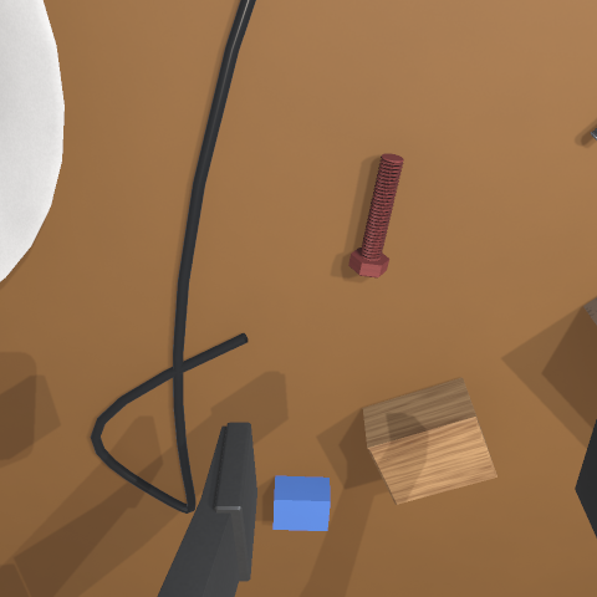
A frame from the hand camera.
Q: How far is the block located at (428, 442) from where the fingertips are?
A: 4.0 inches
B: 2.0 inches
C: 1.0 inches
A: A
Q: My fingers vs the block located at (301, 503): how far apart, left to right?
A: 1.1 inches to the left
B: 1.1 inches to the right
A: A
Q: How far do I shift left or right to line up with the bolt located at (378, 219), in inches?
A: 0.1 inches to the left
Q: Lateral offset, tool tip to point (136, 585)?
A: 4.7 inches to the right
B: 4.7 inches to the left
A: B
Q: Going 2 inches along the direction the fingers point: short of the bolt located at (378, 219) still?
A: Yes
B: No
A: A
